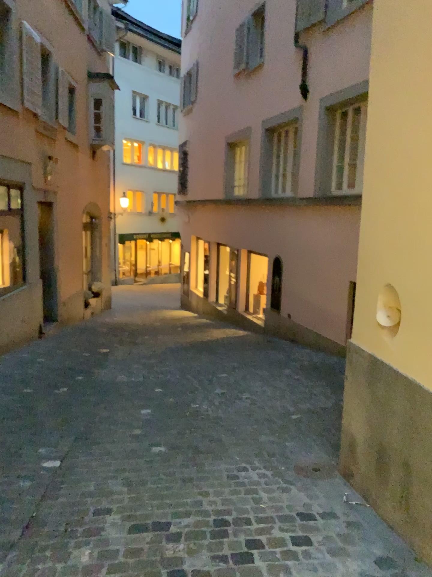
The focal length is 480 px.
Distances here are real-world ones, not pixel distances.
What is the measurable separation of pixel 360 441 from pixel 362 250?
1123 mm

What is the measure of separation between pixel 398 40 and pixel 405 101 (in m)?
0.32

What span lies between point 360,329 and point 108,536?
1.78 meters

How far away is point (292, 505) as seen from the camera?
2686 millimetres

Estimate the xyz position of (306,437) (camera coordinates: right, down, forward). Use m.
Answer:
(0.70, 1.20, 3.71)

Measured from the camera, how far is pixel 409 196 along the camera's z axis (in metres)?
2.34

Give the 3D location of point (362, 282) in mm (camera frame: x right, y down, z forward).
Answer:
(874, -2, 2854)

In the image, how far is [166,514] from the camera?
261 cm

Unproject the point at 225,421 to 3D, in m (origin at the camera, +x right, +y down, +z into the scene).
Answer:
(0.08, 1.18, 4.09)

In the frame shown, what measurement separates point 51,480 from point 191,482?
882mm

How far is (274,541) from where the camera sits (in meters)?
2.34

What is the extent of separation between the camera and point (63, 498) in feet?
9.18

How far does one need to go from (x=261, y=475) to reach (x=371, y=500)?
69 centimetres

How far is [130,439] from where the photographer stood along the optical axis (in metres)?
3.71

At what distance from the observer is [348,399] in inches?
116

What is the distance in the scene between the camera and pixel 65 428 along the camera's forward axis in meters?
3.95

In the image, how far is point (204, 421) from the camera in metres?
4.10
